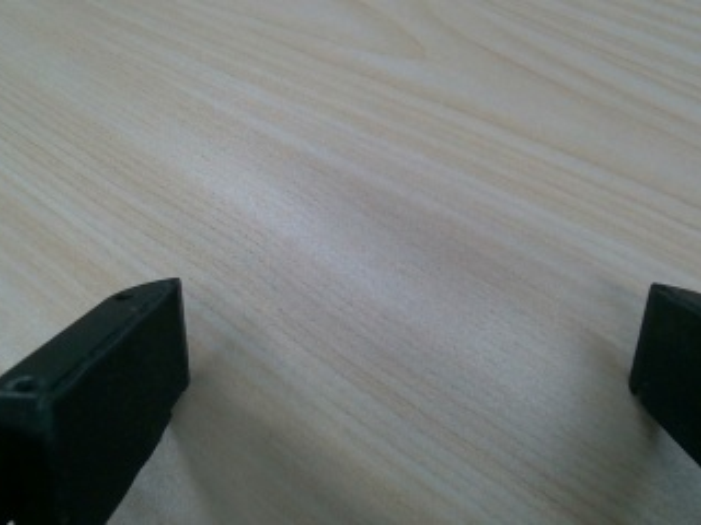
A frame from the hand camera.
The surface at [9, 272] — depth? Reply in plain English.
The surface at [9, 272] lies at roughly 113 mm from the camera.

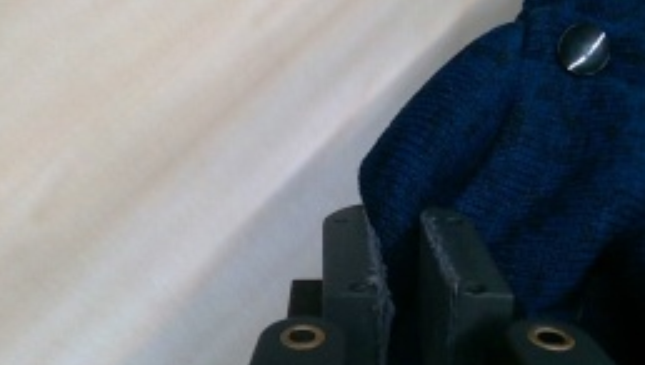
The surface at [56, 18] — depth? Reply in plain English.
The surface at [56, 18] lies at roughly 207 mm from the camera.

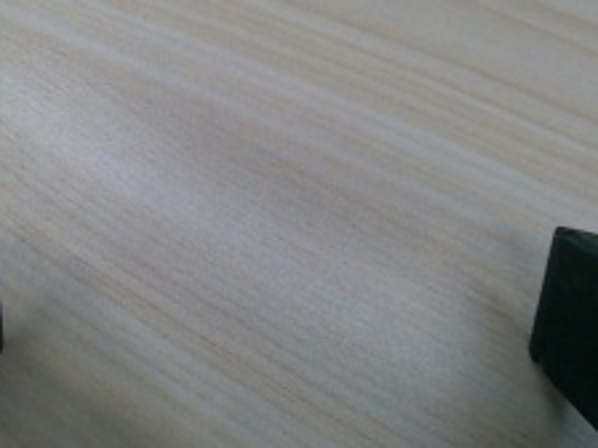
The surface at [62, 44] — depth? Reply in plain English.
The surface at [62, 44] lies at roughly 123 mm from the camera.

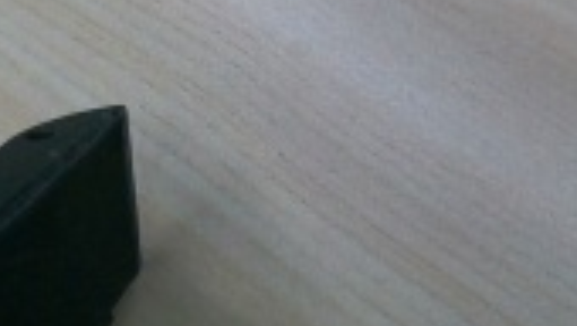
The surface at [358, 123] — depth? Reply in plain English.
The surface at [358, 123] lies at roughly 109 mm from the camera.

